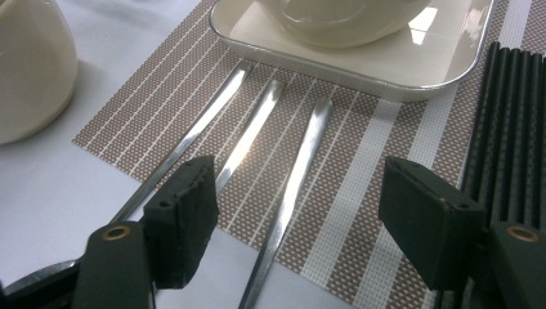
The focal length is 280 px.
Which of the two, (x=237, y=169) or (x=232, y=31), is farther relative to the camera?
(x=232, y=31)

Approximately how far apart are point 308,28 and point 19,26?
135 mm

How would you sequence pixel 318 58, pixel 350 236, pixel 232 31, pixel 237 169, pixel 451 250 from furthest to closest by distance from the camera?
1. pixel 232 31
2. pixel 318 58
3. pixel 237 169
4. pixel 350 236
5. pixel 451 250

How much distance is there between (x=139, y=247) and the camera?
6.0cm

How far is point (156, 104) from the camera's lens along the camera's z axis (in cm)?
17.0

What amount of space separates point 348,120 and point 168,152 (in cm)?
9.8

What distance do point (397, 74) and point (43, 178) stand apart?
0.206m

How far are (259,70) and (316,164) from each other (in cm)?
7.2

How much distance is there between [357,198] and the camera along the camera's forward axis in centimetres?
12.7

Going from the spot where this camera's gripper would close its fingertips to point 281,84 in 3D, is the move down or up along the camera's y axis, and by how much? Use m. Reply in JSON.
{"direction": "up", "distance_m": 0.047}

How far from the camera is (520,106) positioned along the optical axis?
132 millimetres

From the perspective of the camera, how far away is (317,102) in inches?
6.04

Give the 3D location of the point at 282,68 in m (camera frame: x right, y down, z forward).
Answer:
(0.006, -0.052, 0.169)

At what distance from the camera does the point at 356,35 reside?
0.449 ft

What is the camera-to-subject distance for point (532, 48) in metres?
0.153

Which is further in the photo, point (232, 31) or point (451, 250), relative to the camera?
point (232, 31)

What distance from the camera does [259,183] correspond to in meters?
0.137

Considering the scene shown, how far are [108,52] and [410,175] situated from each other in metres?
0.214

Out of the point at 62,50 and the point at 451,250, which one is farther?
the point at 62,50

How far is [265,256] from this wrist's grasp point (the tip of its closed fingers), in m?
0.040

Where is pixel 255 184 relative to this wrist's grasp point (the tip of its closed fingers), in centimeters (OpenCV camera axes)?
(-1.7, 0.8, 2.4)

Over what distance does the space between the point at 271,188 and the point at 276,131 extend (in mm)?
32

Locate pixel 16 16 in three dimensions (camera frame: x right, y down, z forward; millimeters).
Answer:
(-116, -63, 126)

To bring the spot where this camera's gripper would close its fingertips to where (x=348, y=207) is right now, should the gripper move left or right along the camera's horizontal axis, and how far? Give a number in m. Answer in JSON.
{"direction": "right", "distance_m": 0.025}

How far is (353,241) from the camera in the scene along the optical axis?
11.9cm

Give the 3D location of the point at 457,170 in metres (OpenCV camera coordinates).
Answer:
(0.084, 0.007, 0.126)

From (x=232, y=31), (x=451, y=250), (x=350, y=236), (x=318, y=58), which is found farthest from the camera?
(x=232, y=31)
